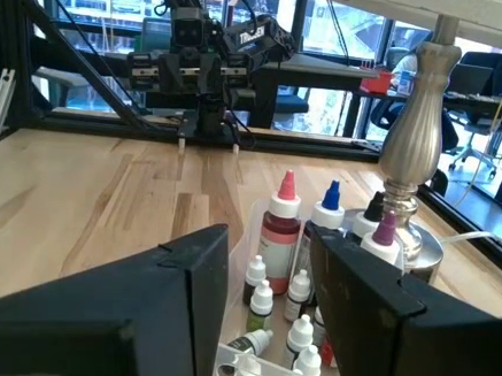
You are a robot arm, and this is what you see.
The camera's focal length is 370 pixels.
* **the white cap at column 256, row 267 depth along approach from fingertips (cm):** 16.3
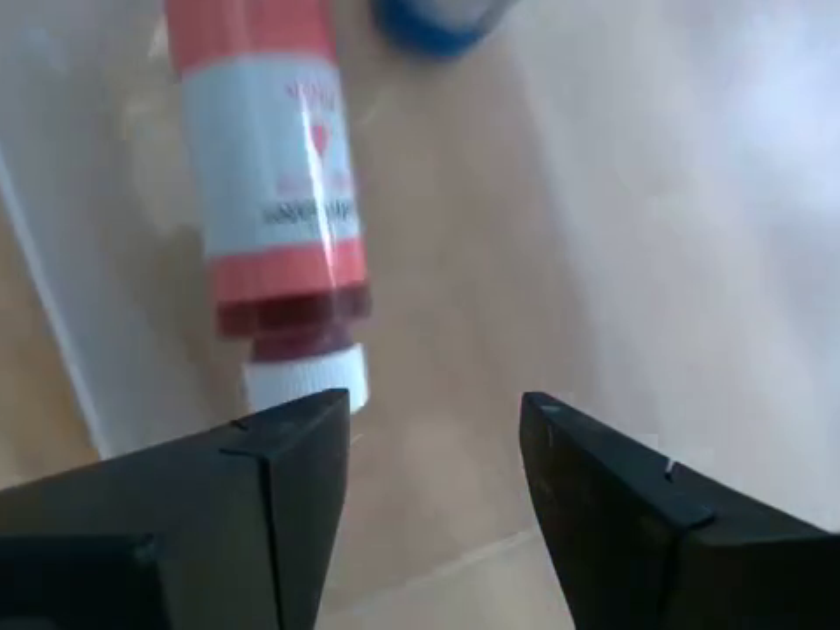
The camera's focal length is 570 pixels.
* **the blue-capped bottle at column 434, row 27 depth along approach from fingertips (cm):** 7.4
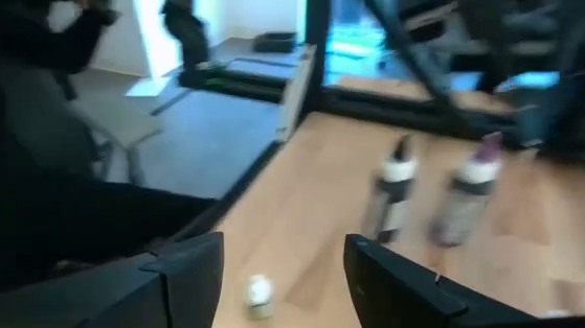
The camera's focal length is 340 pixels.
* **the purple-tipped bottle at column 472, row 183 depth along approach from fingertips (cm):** 17.9
